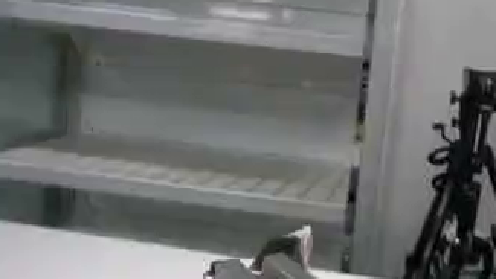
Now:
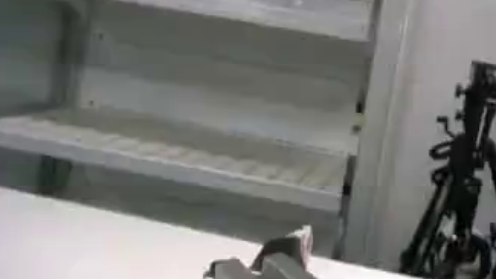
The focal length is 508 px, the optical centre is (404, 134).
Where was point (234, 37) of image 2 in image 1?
[229, 57]
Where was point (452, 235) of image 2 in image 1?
[455, 238]
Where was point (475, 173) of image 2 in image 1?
[474, 177]
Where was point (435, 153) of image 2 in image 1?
[434, 158]
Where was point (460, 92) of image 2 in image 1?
[454, 99]
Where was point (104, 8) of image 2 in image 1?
[99, 36]
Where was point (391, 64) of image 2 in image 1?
[385, 75]
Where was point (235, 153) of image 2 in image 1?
[238, 171]
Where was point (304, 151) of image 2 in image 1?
[305, 165]
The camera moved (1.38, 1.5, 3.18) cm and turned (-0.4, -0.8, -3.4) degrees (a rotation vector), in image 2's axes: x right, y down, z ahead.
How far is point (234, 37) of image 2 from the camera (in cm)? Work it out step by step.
In image 1: (229, 57)
Lens distortion: small
With the camera's turn undone = (229, 57) rotated by (0.4, 0.8, 3.4) degrees = (242, 44)
Shift in x = 242 - 234 = 8 px, too small to triangulate
Estimated depth ≈ 142.2 cm
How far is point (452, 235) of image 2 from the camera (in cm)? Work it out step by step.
In image 1: (455, 238)
Lens distortion: small
With the camera's turn undone = (455, 238) rotated by (0.4, 0.8, 3.4) degrees = (456, 238)
Shift in x = 456 - 452 = 4 px, too small to triangulate
Estimated depth ≈ 109.3 cm
